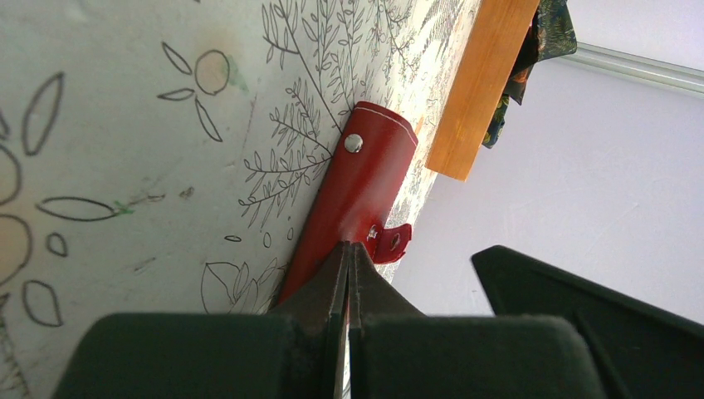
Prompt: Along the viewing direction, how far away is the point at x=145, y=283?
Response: 6.8 cm.

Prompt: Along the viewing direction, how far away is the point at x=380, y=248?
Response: 17.2 cm.

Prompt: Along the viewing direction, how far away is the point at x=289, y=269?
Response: 13.4 cm.

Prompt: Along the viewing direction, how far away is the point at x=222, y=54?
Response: 6.3 cm.

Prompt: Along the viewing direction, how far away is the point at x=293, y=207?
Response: 11.7 cm.

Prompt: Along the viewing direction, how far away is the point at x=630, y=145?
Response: 62.8 cm.

